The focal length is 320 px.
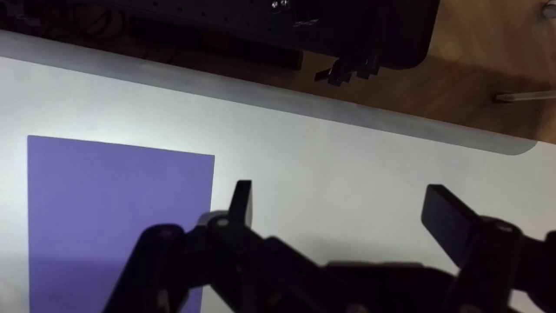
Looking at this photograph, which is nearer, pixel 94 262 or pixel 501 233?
pixel 501 233

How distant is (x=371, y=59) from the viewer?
0.45 m

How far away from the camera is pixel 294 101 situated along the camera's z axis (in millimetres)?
497

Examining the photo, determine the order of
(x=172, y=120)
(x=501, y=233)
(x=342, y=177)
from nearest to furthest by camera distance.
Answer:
(x=501, y=233) → (x=172, y=120) → (x=342, y=177)

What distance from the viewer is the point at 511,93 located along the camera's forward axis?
152.8 cm

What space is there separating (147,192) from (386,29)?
0.43 metres

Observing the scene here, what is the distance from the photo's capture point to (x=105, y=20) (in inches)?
46.36

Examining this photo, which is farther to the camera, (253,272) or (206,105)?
(206,105)

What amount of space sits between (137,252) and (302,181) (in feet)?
1.44

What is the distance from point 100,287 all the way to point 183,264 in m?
0.50

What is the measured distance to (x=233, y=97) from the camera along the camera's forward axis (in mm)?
481

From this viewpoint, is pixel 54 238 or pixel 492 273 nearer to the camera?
pixel 492 273

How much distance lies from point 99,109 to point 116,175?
0.327ft

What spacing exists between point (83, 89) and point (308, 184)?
0.36 m

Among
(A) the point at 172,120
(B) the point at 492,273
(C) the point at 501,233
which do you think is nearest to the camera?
(B) the point at 492,273

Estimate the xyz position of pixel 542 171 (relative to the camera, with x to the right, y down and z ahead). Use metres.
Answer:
(0.493, 0.025, 0.599)

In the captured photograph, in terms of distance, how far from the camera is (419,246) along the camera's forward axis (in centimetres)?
58.8

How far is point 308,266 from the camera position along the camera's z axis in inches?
3.42

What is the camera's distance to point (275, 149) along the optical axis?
50.9cm

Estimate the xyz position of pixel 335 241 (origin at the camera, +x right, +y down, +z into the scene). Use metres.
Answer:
(0.098, 0.146, 0.559)

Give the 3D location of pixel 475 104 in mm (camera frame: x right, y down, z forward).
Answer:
(947, -257, 1545)

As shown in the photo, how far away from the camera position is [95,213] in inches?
19.10

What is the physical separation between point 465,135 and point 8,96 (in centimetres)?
70.9
